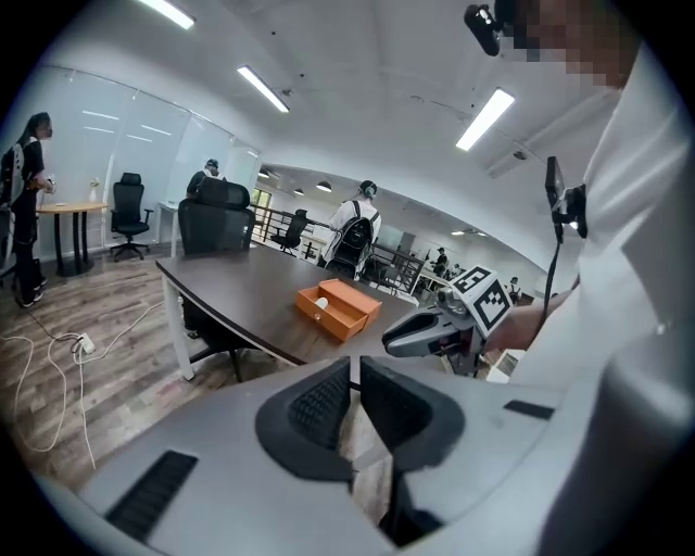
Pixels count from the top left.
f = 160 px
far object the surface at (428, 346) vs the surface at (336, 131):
The surface at (336, 131).
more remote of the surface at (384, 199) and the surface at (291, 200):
The surface at (291, 200).
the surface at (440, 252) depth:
14.2 feet.
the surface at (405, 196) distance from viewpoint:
10.0 feet.
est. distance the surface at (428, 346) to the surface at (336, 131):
13.6 feet.
